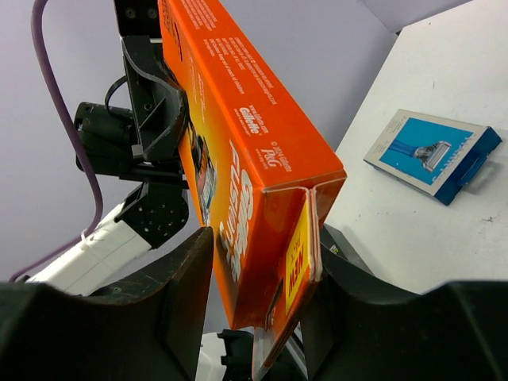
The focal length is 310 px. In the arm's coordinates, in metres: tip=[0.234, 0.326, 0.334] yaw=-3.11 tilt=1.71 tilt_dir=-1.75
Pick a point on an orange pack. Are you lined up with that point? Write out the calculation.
Orange pack: at (251, 148)
Where the gripper would land if lowered vertically: (246, 228)
Error right in the picture ≈ 0.049 m
Error up in the picture ≈ -0.030 m (measured parallel to the ground, though from here the point appears above the landing spot)
Picture right, in the arm's axes = (cos(yaw), sin(yaw)) = (cos(-3.11), sin(-3.11)) = (-1.000, -0.032)
Picture up, in the arm's axes = (-sin(yaw), cos(yaw)) = (0.032, -1.000)
Move = error right × picture right + error up × picture up = 0.049 × (-1.000, -0.032) + (-0.030) × (0.032, -1.000) = (-0.050, 0.028) m
Goal = tip + move = (0.234, 0.326) + (-0.050, 0.028) = (0.184, 0.354) m
Length of the move = √((-0.050)² + 0.028²) = 0.057 m
Lined up (within 0.02 m)? 0.057 ≥ 0.02, so no
